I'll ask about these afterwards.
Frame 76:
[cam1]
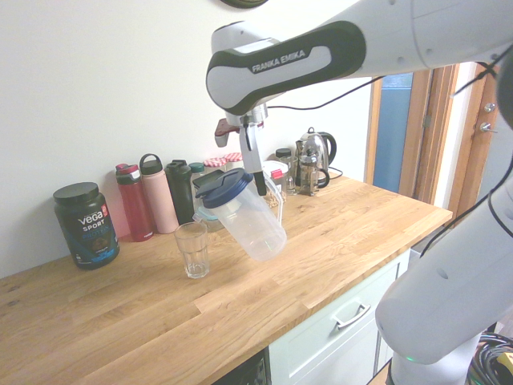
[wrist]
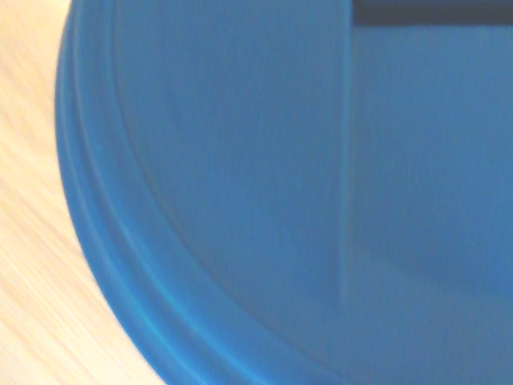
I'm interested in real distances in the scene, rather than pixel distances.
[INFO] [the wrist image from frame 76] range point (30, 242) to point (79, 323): 2 in
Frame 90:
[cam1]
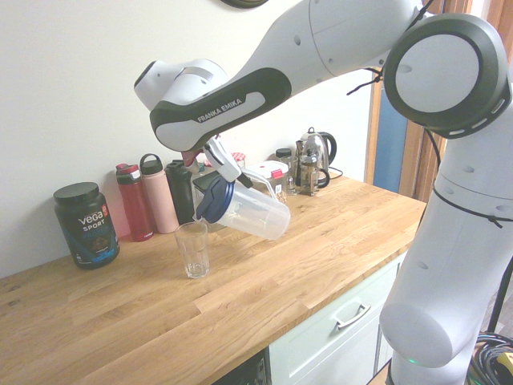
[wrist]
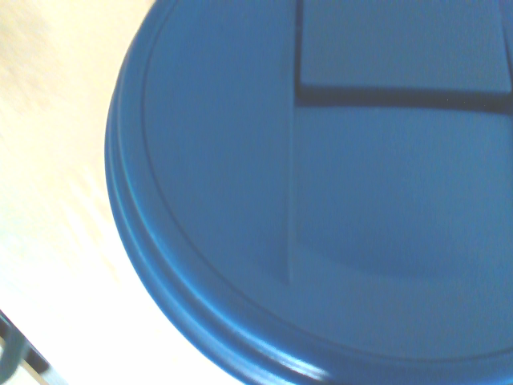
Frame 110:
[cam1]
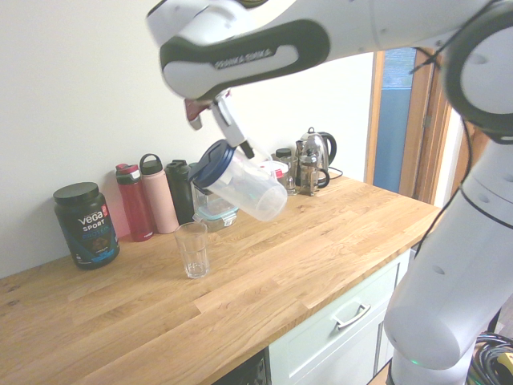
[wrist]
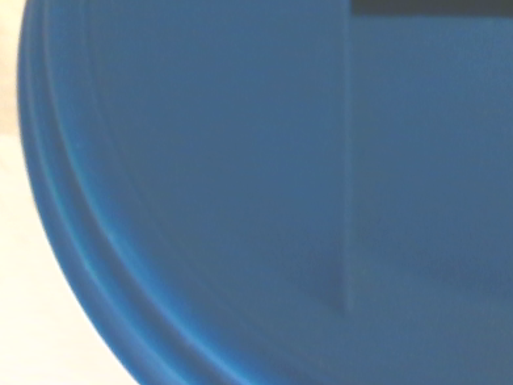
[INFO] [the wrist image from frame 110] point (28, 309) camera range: 19 in
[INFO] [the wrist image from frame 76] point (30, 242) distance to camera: 15 in
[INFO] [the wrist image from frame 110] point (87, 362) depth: 20 in
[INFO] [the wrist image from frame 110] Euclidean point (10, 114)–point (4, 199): 2 in
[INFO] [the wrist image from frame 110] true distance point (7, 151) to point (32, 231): 2 in
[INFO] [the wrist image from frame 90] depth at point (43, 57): 12 in
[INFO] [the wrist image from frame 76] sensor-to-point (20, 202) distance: 15 in
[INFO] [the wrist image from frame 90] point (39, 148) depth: 13 in
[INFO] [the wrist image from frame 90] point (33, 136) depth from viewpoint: 13 in
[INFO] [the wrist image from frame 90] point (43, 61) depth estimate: 12 in
